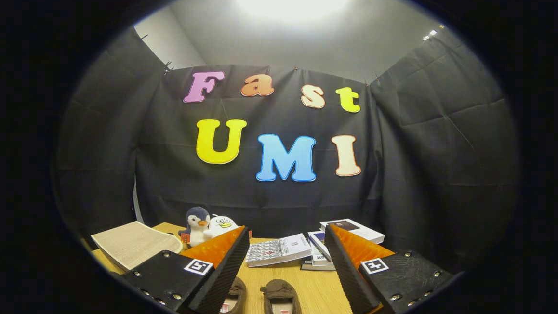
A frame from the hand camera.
Query: distance from camera to point <362, 187>, in metres? Tell me briefly.
Result: Looks like 0.943 m.
Query: Where in the image can you see a penguin plush?
Result: <196, 226>
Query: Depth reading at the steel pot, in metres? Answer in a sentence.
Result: I'd need a view that shows the steel pot, and this one doesn't.
Query: Locate a white plush toy with one point.
Result: <222, 224>
